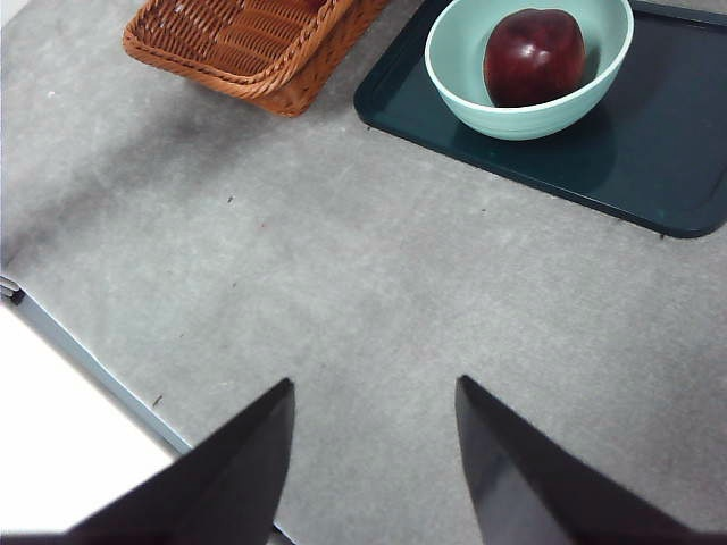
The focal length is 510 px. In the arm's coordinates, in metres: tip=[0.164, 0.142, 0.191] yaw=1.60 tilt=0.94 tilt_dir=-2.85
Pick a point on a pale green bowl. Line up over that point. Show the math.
Pale green bowl: at (501, 117)
Spot straight below the gripper: (483, 487)
Offset right in the image ≈ 0.039 m
Offset up in the image ≈ 0.190 m
Image right, in the arm's axes = (cos(yaw), sin(yaw)) = (cos(1.60), sin(1.60)) = (-0.029, 1.000)
Image up, in the arm's axes = (-sin(yaw), cos(yaw)) = (-1.000, -0.029)
Move = offset right × image right + offset up × image up = 0.039 × (-0.029, 1.000) + 0.190 × (-1.000, -0.029) = (-0.191, 0.033) m
New position = tip + move = (0.164, 0.142) + (-0.191, 0.033) = (-0.027, 0.175) m
Length of the move = √((-0.191)² + 0.033²) = 0.194 m
Already lined up (within 0.02 m)? 0.194 ≥ 0.02, so no
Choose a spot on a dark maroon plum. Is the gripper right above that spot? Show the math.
Dark maroon plum: at (534, 53)
Spot straight below the gripper: (483, 487)
Offset right in the image ≈ 0.063 m
Offset up in the image ≈ 0.226 m
Image right, in the arm's axes = (cos(yaw), sin(yaw)) = (cos(1.60), sin(1.60)) = (-0.029, 1.000)
Image up, in the arm's axes = (-sin(yaw), cos(yaw)) = (-1.000, -0.029)
Move = offset right × image right + offset up × image up = 0.063 × (-0.029, 1.000) + 0.226 × (-1.000, -0.029) = (-0.228, 0.056) m
New position = tip + move = (0.164, 0.142) + (-0.228, 0.056) = (-0.064, 0.198) m
Length of the move = √((-0.228)² + 0.056²) = 0.235 m
Lined up (within 0.02 m)? 0.235 ≥ 0.02, so no
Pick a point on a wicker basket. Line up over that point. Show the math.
Wicker basket: at (244, 51)
Spot straight below the gripper: (483, 487)
Offset right in the image ≈ -0.170 m
Offset up in the image ≈ 0.366 m
Image right, in the arm's axes = (cos(yaw), sin(yaw)) = (cos(1.60), sin(1.60)) = (-0.029, 1.000)
Image up, in the arm's axes = (-sin(yaw), cos(yaw)) = (-1.000, -0.029)
Move = offset right × image right + offset up × image up = -0.170 × (-0.029, 1.000) + 0.366 × (-1.000, -0.029) = (-0.361, -0.181) m
New position = tip + move = (0.164, 0.142) + (-0.361, -0.181) = (-0.197, -0.039) m
Length of the move = √((-0.361)² + (-0.181)²) = 0.404 m
Already lined up (within 0.02 m)? 0.404 ≥ 0.02, so no
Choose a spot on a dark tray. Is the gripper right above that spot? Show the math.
Dark tray: at (660, 148)
Spot straight below the gripper: (483, 487)
Offset right in the image ≈ 0.127 m
Offset up in the image ≈ 0.186 m
Image right, in the arm's axes = (cos(yaw), sin(yaw)) = (cos(1.60), sin(1.60)) = (-0.029, 1.000)
Image up, in the arm's axes = (-sin(yaw), cos(yaw)) = (-1.000, -0.029)
Move = offset right × image right + offset up × image up = 0.127 × (-0.029, 1.000) + 0.186 × (-1.000, -0.029) = (-0.190, 0.122) m
New position = tip + move = (0.164, 0.142) + (-0.190, 0.122) = (-0.026, 0.264) m
Length of the move = √((-0.190)² + 0.122²) = 0.226 m
Lined up (within 0.02 m)? 0.226 ≥ 0.02, so no
